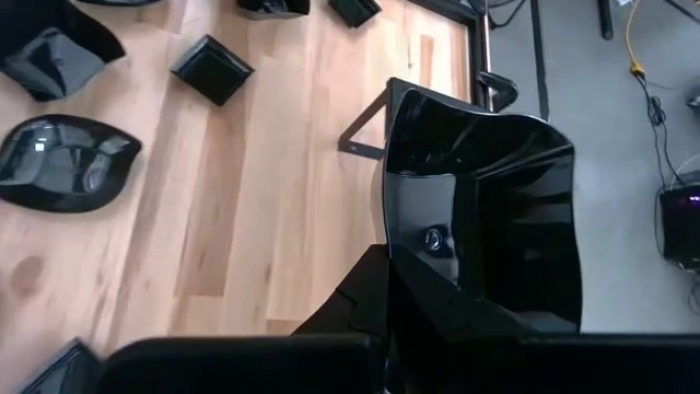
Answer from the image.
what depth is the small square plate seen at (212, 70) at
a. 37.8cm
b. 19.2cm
a.
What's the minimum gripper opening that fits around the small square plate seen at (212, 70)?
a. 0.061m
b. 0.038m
a.
